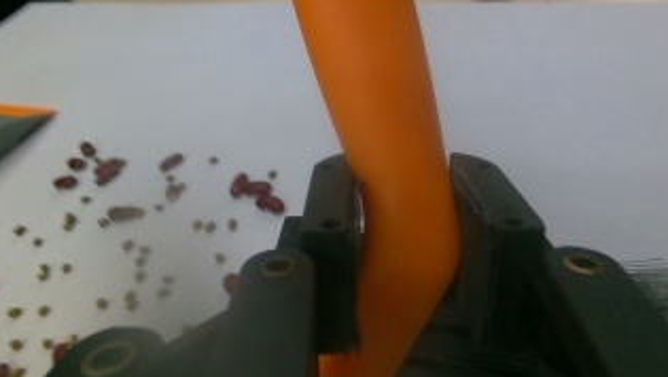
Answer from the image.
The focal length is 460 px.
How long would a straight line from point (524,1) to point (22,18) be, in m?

0.55 m or so.

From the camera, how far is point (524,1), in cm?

The depth is 34 cm.

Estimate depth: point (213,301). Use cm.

Estimated at 22 cm.

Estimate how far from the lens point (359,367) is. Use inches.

Close to 3 in.

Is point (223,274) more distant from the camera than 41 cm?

No

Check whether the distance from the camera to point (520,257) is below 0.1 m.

Yes

